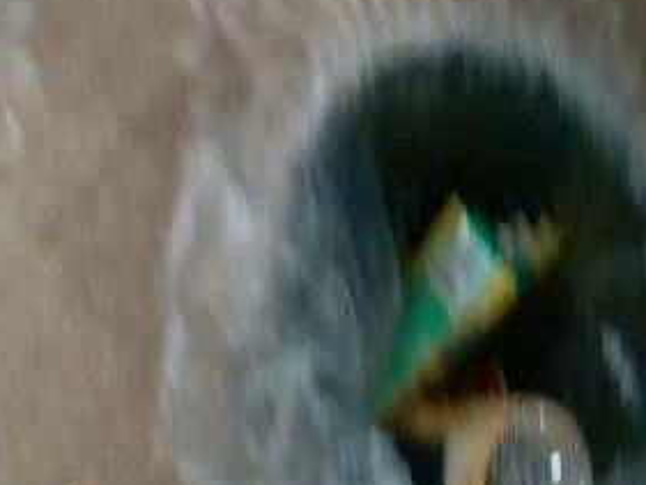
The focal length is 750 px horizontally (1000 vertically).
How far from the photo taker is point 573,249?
0.53m

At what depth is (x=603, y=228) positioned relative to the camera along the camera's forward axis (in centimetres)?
50.6

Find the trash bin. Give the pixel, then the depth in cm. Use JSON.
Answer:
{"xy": [463, 316], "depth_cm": 54.8}

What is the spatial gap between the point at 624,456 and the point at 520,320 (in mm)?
115

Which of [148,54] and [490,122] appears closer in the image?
[490,122]

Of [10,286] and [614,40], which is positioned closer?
[10,286]

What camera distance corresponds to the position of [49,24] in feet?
2.27

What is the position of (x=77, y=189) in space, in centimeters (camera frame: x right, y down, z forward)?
(-22.3, -3.6, 65.3)

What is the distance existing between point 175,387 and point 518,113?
316 mm

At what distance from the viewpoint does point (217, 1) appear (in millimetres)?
731

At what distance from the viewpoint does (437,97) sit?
1.689ft

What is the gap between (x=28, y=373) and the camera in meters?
0.60

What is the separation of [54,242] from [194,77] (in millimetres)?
178

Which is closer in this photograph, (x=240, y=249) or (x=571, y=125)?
(x=571, y=125)

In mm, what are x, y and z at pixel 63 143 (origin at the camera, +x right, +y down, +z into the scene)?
(-239, -69, 662)

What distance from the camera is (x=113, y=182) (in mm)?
661

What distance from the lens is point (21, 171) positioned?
648 mm

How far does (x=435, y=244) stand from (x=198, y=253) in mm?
214
